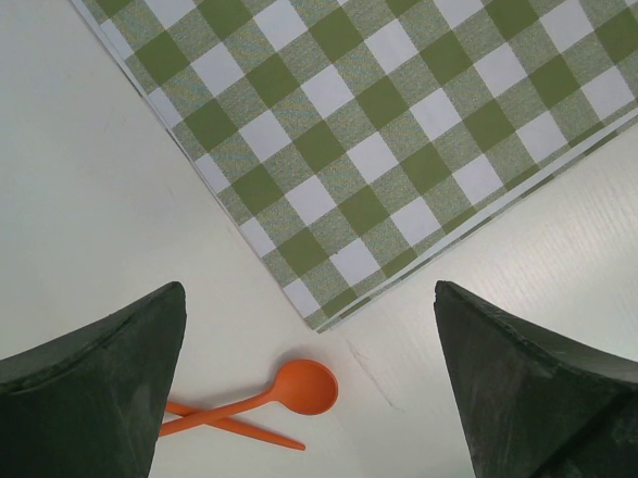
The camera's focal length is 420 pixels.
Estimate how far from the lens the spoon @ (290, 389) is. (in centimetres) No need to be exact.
29
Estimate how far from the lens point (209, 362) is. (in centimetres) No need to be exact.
29
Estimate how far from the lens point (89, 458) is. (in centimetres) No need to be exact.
9
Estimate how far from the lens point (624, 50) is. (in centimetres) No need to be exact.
26
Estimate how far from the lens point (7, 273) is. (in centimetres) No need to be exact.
28
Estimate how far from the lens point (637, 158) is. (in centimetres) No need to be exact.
27
